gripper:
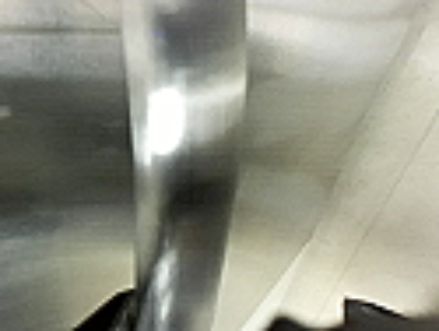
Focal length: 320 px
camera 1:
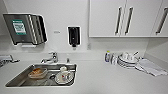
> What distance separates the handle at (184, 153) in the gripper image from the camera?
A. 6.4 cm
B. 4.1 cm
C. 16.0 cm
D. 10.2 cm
D. 10.2 cm
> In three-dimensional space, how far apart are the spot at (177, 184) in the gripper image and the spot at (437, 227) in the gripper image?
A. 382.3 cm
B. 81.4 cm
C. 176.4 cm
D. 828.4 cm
B. 81.4 cm
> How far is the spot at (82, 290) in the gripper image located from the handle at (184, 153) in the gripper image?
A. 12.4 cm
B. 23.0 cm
A. 12.4 cm
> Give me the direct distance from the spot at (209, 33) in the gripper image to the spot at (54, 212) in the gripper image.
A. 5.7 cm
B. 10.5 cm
B. 10.5 cm
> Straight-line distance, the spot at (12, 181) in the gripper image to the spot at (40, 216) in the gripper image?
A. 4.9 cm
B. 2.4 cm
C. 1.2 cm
B. 2.4 cm
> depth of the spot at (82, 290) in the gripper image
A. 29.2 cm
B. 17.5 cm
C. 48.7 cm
B. 17.5 cm
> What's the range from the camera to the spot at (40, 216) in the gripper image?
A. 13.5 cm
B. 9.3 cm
A. 13.5 cm
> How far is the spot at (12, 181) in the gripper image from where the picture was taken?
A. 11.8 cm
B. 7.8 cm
A. 11.8 cm
